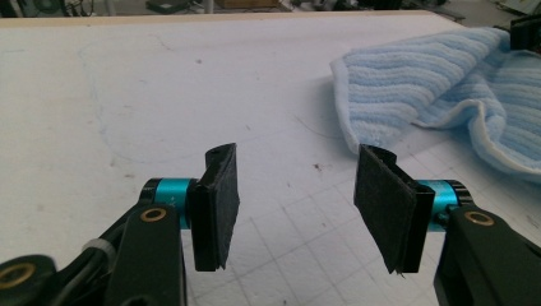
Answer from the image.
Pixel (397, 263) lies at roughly 2.9 inches from the camera.
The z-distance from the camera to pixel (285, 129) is 8.2 inches.
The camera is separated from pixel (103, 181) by 5.9 inches.
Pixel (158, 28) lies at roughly 11.7 inches from the camera.
